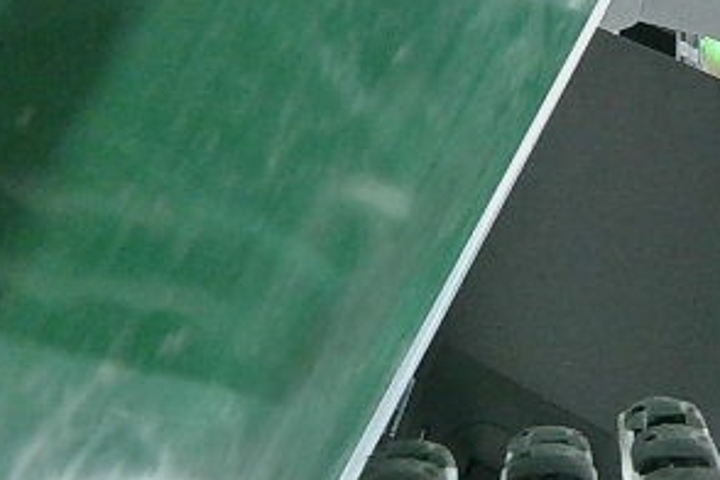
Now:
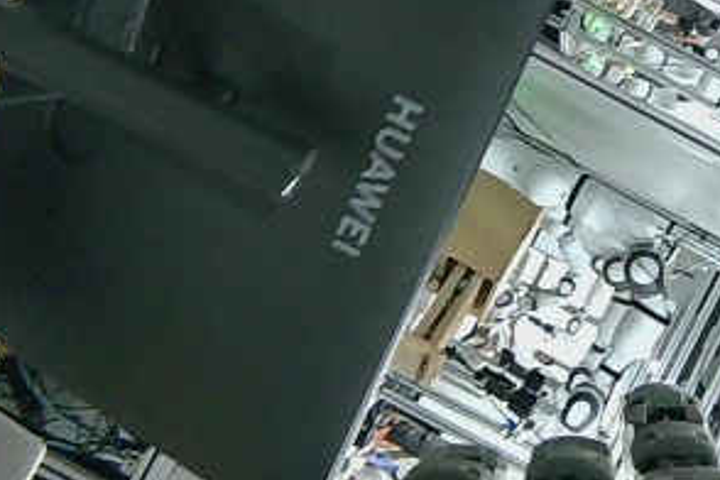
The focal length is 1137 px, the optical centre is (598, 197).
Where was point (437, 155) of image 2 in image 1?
out of view
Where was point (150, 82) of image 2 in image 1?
out of view
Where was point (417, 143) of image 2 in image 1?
out of view
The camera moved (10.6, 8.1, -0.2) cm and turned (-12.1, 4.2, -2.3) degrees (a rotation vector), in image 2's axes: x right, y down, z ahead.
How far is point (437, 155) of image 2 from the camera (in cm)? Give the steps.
In image 1: out of view, so can't triangulate
Estimated depth: about 66.0 cm
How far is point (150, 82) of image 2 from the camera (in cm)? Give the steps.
In image 1: out of view, so can't triangulate
Estimated depth: about 61.7 cm
